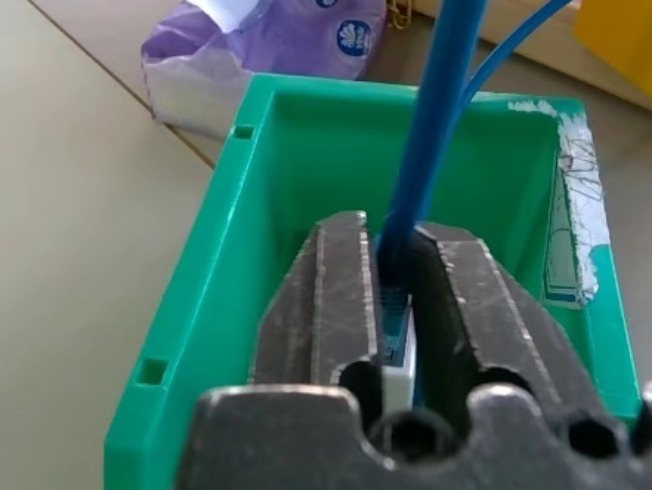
closer to camera: the spot at 61,210 or the white coupler located at 396,390?
white coupler located at 396,390

Depth to the spot at 321,243, please. In meters, please. A rough figure will do.
0.09

Along the viewing direction, how far away is the spot at 213,126, in meters? A rough figure will do.
0.30

Camera-to-spot at 8,222 range, in meters? A rough figure will do.
0.28

Looking at this photo, what's the depth of the spot at 463,289, in meters? A rough figure will do.
0.08

Judging by depth only, is the spot at 516,190 nearer to the viewer than the spot at 179,292? Reply YES or NO.
NO

How far off is the white coupler located at 396,390 from the spot at 179,292, in meters? A rough figure will do.
0.08

